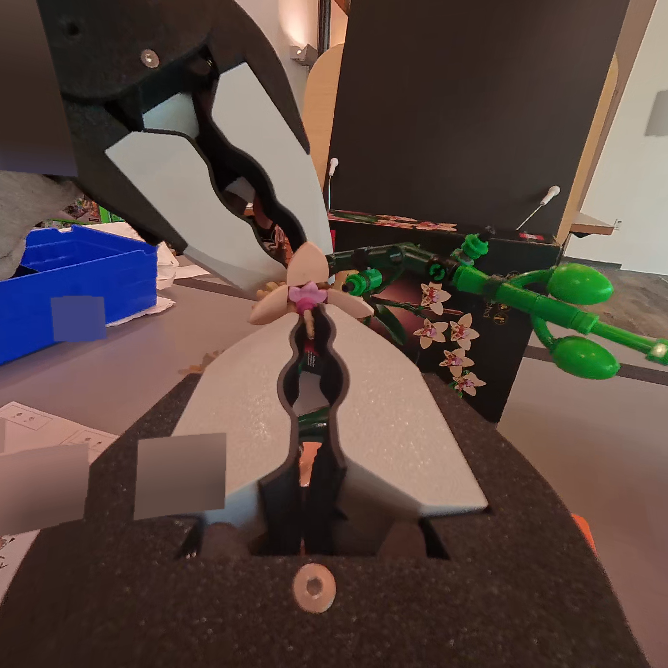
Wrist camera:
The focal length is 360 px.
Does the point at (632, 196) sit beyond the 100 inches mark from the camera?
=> yes
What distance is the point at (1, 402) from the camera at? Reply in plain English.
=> The camera sees the point at (1, 402) at a depth of 35.0 centimetres.
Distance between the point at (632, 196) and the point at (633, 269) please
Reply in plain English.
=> The straight-line distance between the point at (632, 196) and the point at (633, 269) is 78.8 centimetres.
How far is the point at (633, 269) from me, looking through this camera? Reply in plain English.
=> The point at (633, 269) is at a depth of 410.9 centimetres.
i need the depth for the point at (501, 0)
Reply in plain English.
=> From where the picture was taken, the point at (501, 0) is about 39.4 centimetres away.
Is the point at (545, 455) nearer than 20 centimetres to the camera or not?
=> no
